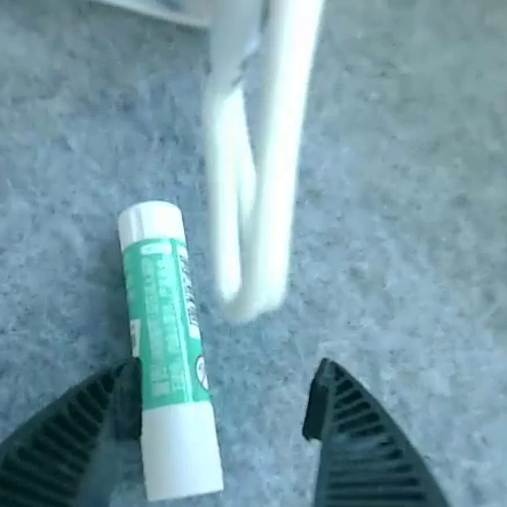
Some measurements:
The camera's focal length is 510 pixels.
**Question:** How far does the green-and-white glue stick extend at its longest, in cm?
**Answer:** Approximately 8.1 cm

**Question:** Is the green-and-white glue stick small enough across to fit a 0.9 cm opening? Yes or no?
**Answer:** No

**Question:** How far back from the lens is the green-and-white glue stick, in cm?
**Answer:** Approximately 13.8 cm

